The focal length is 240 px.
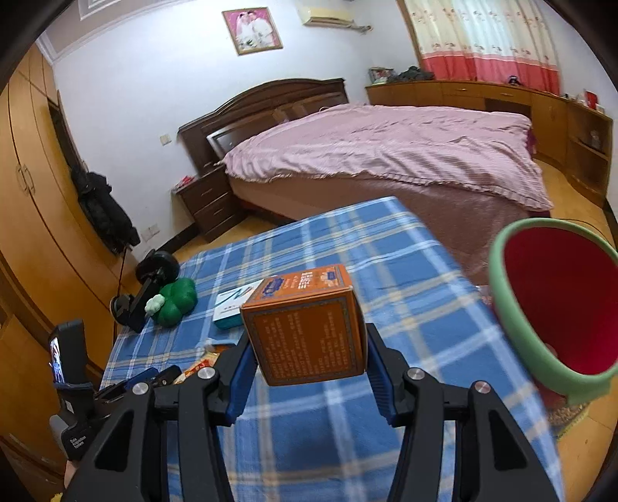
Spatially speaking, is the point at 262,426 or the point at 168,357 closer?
the point at 262,426

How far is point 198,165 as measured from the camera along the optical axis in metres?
1.82

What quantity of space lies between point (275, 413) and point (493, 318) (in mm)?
221

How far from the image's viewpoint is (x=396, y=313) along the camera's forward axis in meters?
0.22

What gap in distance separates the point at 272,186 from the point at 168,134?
4.093 ft

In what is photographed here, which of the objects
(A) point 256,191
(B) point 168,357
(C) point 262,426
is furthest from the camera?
(A) point 256,191

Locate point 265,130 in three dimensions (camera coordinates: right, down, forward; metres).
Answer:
(-0.425, -1.323, 1.968)

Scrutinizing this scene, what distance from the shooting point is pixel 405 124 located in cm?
116.0

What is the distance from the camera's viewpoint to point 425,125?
100.8 centimetres

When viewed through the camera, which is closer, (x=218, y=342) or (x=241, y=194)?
(x=218, y=342)

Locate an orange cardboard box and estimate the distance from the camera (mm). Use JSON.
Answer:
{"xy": [309, 324], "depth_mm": 95}

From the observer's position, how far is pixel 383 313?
0.752ft

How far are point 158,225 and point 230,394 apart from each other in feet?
7.26

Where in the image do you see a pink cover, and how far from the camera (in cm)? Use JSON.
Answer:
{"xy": [386, 155], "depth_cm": 75.0}

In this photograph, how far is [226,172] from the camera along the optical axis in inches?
64.86

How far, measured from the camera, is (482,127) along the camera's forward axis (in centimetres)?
80.3

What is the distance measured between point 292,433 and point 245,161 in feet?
5.52

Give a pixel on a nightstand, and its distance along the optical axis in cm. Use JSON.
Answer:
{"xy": [209, 201], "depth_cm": 169.8}

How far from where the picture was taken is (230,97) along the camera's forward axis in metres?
1.73

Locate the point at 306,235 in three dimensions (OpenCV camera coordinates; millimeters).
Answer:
(-6, -54, 386)
